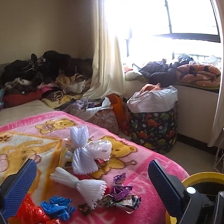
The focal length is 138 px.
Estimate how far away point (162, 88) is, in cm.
121.0
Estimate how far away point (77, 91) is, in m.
1.82
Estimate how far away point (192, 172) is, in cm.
89.2
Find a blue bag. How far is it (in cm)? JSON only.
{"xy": [57, 206], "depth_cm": 20.9}
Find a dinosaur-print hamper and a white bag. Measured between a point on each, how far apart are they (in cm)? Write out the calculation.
Dinosaur-print hamper: pixel (154, 119), depth ≈ 111.1 cm
White bag: pixel (100, 147), depth ≈ 33.8 cm
Gap in the image plane ≈ 52.2 cm
Depth gap = 111.1 - 33.8 = 77.3 cm
Straight-line distance = √(gap in the image plane² + depth gap²) = √(52.2² + 77.3²) = 93.3 cm
